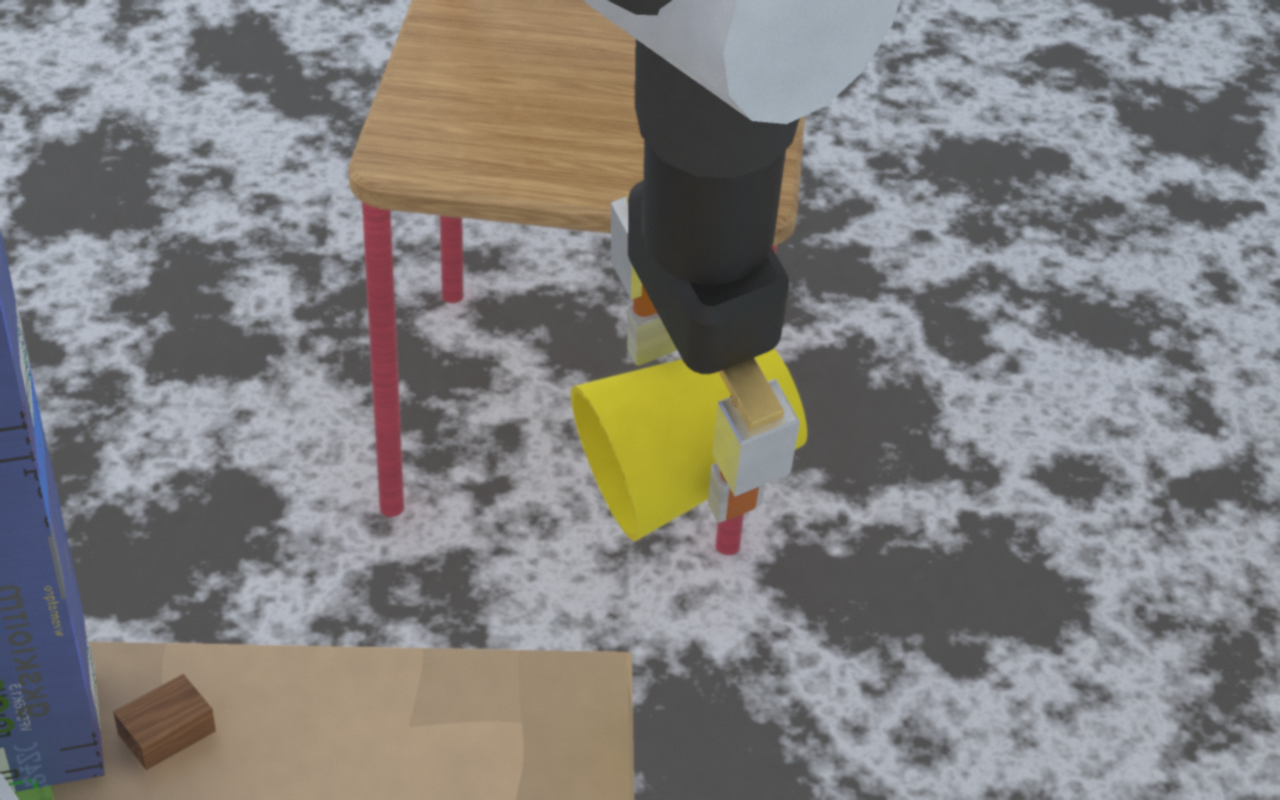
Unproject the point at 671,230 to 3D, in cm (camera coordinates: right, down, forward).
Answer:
(1.0, -5.4, 62.2)

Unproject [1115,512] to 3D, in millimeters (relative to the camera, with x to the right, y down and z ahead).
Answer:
(548, 130, 2252)

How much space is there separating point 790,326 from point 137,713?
174.5cm

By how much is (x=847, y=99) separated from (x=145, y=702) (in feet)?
7.227

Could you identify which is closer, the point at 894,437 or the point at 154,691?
the point at 154,691

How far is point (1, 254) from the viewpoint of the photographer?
0.648 m

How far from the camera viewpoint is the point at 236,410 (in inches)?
90.77

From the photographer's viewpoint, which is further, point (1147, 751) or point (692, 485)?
point (1147, 751)

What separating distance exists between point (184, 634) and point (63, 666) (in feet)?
4.450

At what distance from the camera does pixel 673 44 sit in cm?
51.7

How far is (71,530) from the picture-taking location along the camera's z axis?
2.151 metres

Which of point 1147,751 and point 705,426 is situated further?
point 1147,751

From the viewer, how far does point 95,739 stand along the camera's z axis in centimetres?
75.9

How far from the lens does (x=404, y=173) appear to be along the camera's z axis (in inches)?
74.60

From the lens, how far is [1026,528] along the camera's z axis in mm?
2226

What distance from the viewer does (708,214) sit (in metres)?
0.606

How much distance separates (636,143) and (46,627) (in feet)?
4.275
